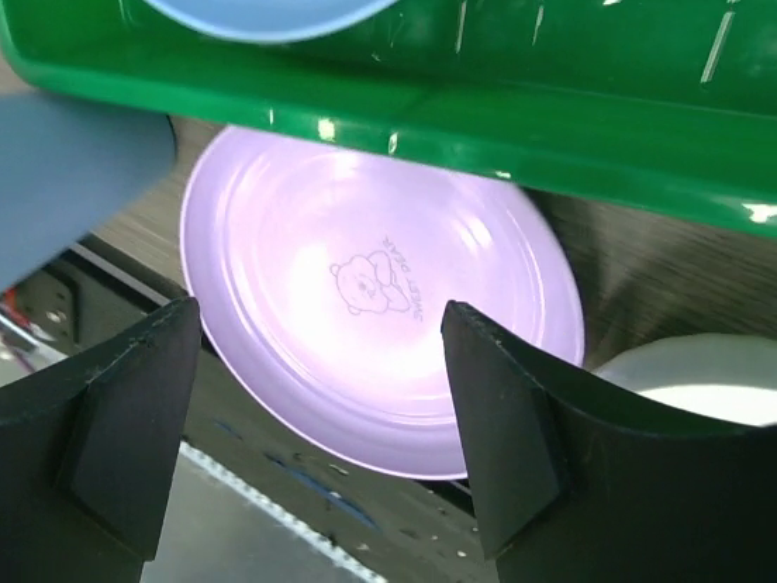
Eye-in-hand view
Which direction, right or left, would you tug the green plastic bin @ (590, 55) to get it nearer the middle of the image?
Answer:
Left.
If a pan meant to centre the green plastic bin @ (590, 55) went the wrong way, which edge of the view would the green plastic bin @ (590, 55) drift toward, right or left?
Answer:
Right.
